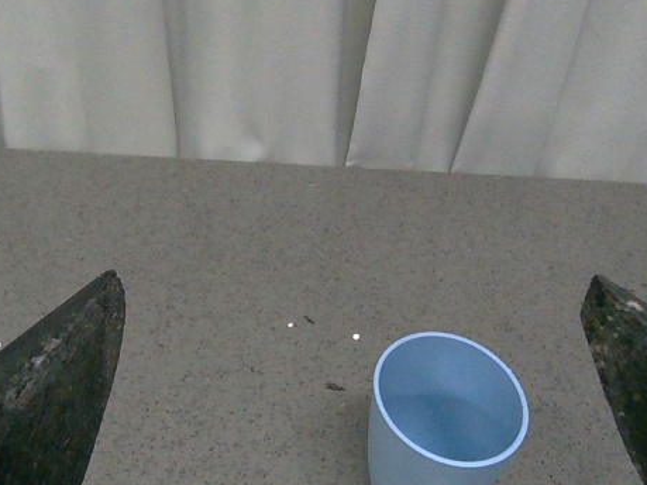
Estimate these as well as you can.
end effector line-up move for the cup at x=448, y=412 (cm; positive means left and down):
[-8, +22]
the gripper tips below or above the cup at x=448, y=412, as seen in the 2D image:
above
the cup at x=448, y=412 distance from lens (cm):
34
